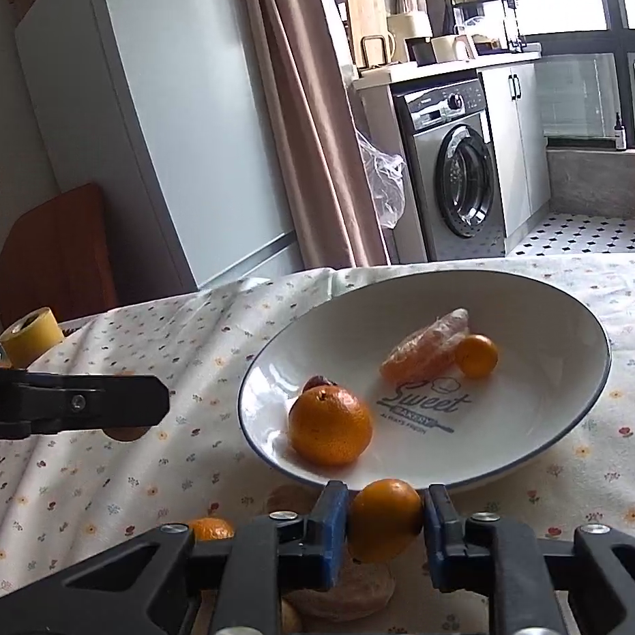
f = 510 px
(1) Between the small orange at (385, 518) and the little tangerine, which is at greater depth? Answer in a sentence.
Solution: I'd go with the little tangerine.
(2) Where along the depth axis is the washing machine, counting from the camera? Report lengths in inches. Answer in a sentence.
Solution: I'd say 68.6 inches.
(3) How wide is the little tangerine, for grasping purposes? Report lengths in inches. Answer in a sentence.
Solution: That'd be about 1.0 inches.
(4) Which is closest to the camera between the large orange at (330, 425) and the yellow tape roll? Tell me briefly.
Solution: The large orange.
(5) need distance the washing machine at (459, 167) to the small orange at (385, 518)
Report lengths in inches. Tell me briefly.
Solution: About 71.6 inches apart.
